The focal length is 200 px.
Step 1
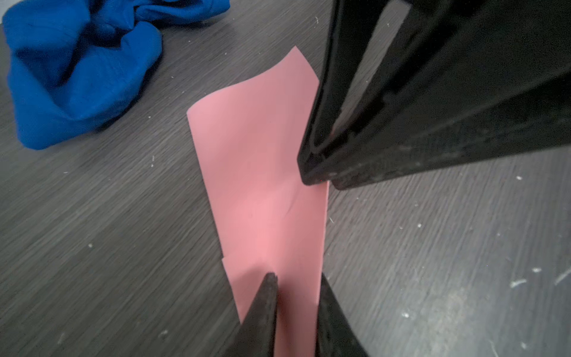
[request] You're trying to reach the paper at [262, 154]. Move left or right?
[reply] Left.
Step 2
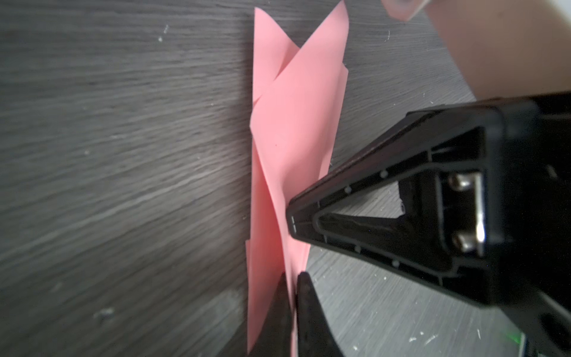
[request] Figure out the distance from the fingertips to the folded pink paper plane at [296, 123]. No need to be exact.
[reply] 8 centimeters.
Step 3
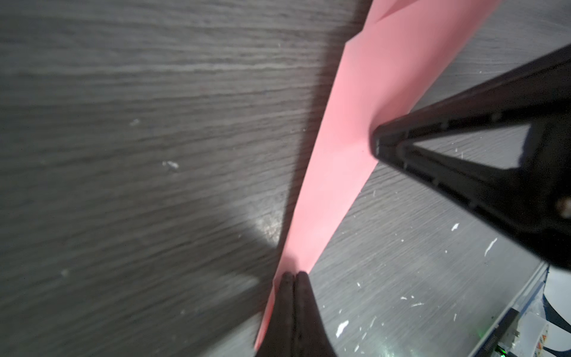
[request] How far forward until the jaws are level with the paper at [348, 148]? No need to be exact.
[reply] 3 centimeters.
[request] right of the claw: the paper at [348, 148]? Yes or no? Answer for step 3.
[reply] Yes.
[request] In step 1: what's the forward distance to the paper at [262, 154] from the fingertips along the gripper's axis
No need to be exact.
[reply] 7 centimeters.
